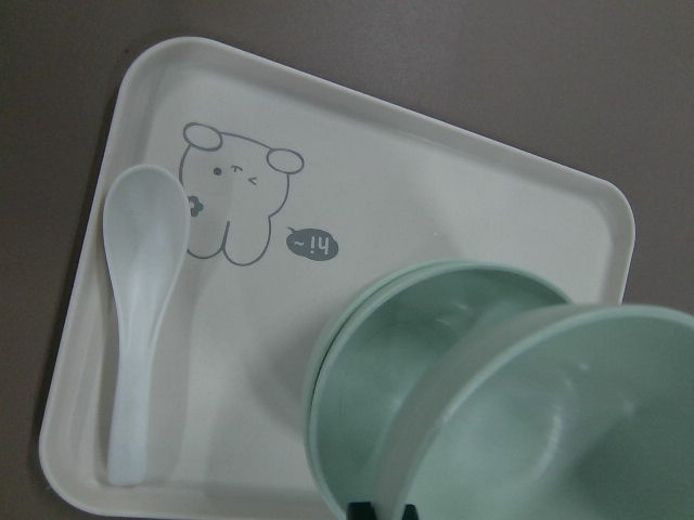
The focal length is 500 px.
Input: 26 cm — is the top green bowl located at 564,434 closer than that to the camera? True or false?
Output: true
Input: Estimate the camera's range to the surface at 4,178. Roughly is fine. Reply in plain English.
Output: I'd estimate 22 cm.
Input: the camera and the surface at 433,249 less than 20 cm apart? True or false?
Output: false
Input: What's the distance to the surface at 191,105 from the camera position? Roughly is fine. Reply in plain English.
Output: 24 cm from the camera.
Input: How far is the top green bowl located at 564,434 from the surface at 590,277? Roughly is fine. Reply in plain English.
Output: Roughly 15 cm in a straight line.
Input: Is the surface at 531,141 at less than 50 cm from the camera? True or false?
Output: true
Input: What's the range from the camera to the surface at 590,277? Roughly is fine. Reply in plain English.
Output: I'd estimate 33 cm.
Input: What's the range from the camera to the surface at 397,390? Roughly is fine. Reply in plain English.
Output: Roughly 25 cm from the viewpoint.
